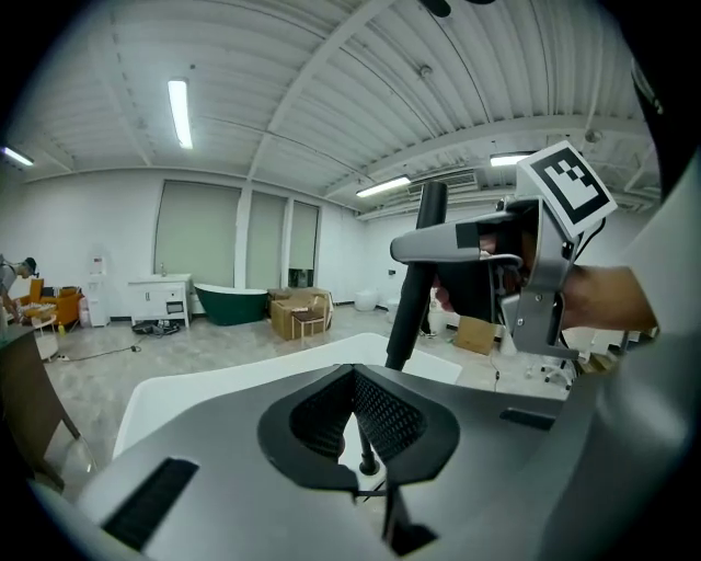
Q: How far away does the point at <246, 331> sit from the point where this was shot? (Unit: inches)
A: 91.0
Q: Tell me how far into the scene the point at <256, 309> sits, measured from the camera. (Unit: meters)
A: 2.763
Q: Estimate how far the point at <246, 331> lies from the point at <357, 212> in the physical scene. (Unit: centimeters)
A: 411.0
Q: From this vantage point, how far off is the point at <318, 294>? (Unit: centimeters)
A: 244.0
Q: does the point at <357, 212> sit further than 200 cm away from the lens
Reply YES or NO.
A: YES
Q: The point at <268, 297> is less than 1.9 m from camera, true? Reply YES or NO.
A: NO
